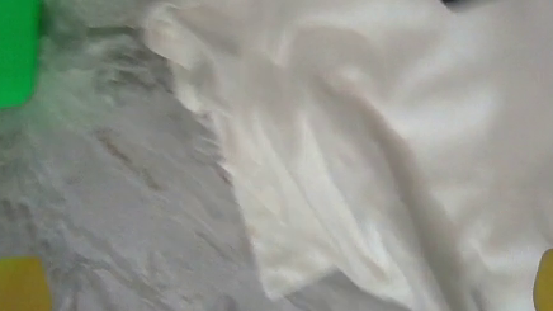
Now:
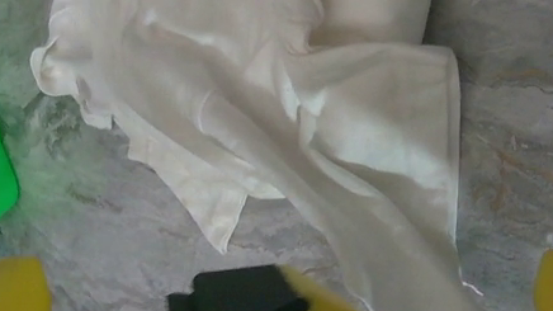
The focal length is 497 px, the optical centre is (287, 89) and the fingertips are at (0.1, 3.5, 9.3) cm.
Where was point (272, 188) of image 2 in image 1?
[387, 290]
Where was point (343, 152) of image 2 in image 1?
out of view
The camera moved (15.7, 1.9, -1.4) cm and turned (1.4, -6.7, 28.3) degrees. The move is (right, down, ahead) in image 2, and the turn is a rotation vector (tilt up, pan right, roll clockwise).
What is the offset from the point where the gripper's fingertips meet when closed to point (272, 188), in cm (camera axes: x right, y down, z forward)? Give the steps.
Match in image 1: (387, 290)
Lens distortion: small
With the camera's turn undone = (387, 290) rotated by (-1.4, 6.7, -28.3) degrees = (540, 223)
Shift in x = 540 - 272 = 268 px
Pixels from centre = 540 - 287 = 253 px
Depth = (focal length * move right - pixels from centre * move ahead) / shift = (497 * 15.7 - 253 * (-1.4)) / 268 = (7802.9 - (-354.2)) / 268 = 8157.1 / 268 = 30.4 cm
Right of the camera = (x - centre x) * depth / focal length = (272 - 287) * 30.4 / 497 = -0.9 cm
Down from the camera = (y - centre y) * depth / focal length = (188 - 89) * 30.4 / 497 = 6.1 cm
Offset = (right, down, depth) - fingertips = (-0.9, 6.1, 30.4) - (0.1, 3.5, 9.3) = (-1.0, 2.6, 21.1) cm
Is that point where the fingertips would close? no
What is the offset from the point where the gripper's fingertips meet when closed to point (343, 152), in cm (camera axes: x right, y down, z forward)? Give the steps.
Match in image 1: out of view, so can't triangulate
Depth by eye: about 24.6 cm
Right of the camera = (x - centre x) * depth / focal length = (343 - 287) * 24.6 / 497 = 2.8 cm
Down from the camera = (y - centre y) * depth / focal length = (152 - 89) * 24.6 / 497 = 3.1 cm
Offset = (right, down, depth) - fingertips = (2.8, 3.1, 24.6) - (0.1, 3.5, 9.3) = (2.7, -0.4, 15.3) cm
Is that point where the fingertips would close? no
